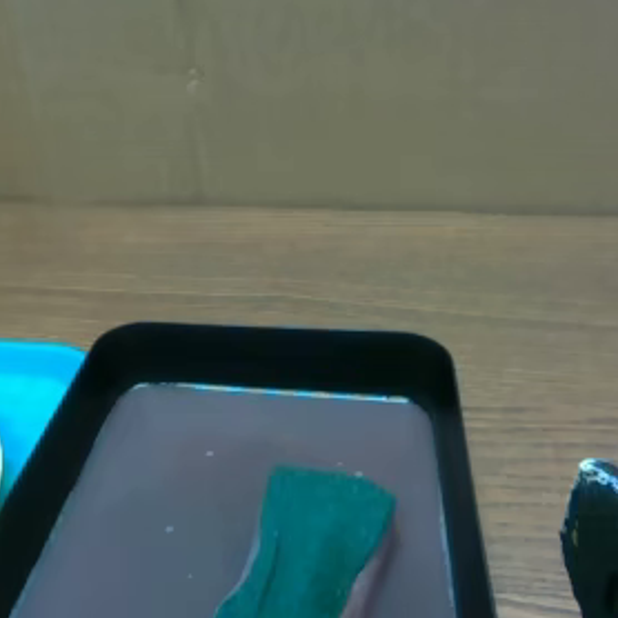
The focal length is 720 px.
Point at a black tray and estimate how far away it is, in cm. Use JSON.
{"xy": [174, 359], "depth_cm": 40.0}
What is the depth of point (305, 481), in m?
0.297
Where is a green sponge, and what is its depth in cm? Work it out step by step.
Location: (298, 594)
Opposite edges: (253, 545), (371, 586)
Apparent size = √((371 − 253)² + (586 − 545)²) = 125 px
Actual size ≈ 4.5 cm
Depth = focal length × actual size ÷ apparent size = 720 × 4.5 ÷ 125 = 25.9 cm
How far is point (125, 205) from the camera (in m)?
0.661
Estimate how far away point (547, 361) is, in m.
0.408
